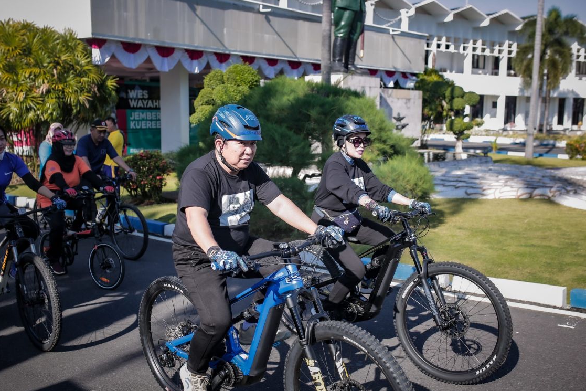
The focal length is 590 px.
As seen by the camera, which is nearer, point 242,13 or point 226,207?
point 226,207

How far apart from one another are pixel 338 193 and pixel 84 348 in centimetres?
259

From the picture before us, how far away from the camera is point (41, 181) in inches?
293

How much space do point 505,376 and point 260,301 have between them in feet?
6.99

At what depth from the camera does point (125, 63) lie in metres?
18.7

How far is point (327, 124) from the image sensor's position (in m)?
9.42

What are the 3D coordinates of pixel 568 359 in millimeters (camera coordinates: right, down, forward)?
(2214, 1318, 4719)

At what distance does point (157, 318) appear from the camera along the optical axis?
425 centimetres

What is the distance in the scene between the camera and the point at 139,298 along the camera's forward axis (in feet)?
21.0

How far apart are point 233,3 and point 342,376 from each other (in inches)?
812

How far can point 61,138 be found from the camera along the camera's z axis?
697 centimetres

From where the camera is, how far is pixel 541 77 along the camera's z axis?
153ft

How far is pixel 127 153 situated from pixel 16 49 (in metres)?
9.07

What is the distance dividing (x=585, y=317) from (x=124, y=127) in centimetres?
2033

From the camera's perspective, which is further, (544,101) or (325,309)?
(544,101)

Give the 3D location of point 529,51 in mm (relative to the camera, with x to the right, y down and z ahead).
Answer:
(18394, -11215, 45912)

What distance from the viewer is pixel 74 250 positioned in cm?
725

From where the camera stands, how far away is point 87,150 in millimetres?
8839

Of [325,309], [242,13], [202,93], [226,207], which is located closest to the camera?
[226,207]

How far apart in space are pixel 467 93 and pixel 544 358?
21583 millimetres

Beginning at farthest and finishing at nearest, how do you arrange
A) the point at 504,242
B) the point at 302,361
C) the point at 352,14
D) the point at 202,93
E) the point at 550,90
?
the point at 550,90 → the point at 352,14 → the point at 202,93 → the point at 504,242 → the point at 302,361

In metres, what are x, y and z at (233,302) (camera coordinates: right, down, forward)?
(-0.37, 0.67, 3.67)

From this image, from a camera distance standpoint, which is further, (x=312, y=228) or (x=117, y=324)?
(x=117, y=324)
